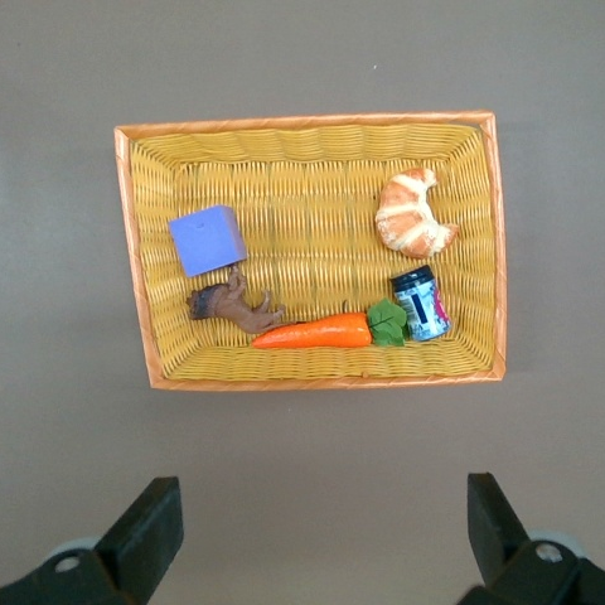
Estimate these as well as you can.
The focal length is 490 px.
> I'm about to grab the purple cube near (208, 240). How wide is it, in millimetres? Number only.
68
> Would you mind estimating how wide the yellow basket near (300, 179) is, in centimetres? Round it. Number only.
39
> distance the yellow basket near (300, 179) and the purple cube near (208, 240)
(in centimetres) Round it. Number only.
13
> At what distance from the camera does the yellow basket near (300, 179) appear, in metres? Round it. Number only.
0.56
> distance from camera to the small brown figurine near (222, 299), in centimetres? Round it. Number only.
55
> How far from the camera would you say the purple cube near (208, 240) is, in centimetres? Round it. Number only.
51
